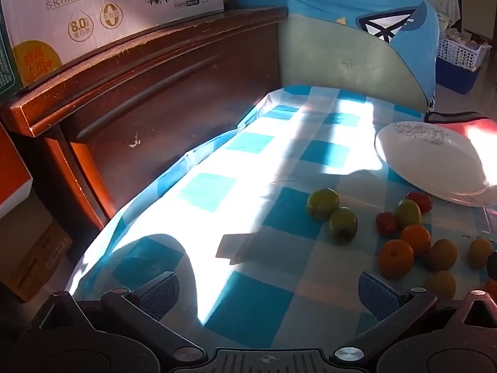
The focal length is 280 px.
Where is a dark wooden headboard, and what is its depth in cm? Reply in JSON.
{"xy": [105, 126], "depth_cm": 21.8}
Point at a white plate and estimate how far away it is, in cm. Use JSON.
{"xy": [434, 158], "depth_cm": 33.7}
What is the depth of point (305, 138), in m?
0.389
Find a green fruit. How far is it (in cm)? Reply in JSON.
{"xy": [321, 204], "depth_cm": 25.6}
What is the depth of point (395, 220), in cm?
24.6
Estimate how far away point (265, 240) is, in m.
0.259
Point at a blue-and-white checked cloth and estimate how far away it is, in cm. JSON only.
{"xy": [264, 276], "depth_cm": 23.1}
